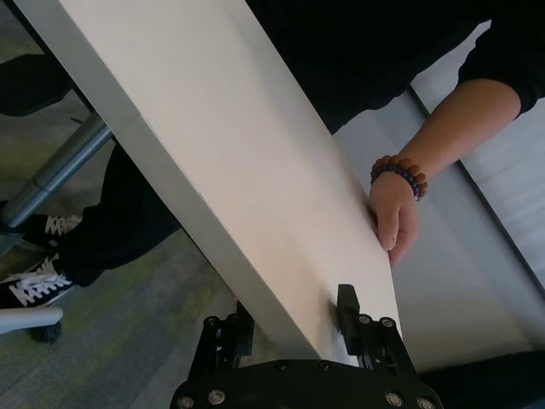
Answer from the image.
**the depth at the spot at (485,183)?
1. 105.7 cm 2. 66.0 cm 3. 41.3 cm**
1. 105.7 cm

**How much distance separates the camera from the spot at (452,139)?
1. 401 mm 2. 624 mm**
1. 401 mm

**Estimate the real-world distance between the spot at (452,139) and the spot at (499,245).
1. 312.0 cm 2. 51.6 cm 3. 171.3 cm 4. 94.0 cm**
4. 94.0 cm

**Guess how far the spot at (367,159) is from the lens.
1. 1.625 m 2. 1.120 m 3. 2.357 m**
2. 1.120 m

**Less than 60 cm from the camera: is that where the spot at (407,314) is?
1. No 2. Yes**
1. No

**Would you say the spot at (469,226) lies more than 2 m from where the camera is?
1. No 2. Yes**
1. No

